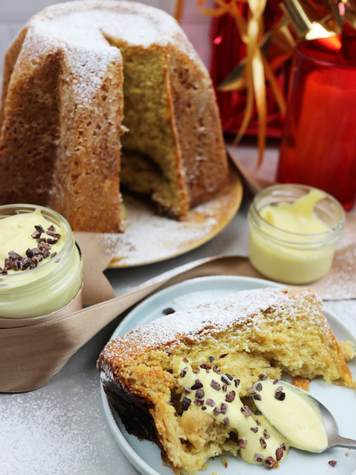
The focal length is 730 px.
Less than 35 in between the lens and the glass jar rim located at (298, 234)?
Yes
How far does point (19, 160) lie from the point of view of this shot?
20.0 in
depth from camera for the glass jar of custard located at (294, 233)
19.3 in
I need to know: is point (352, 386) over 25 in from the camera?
No
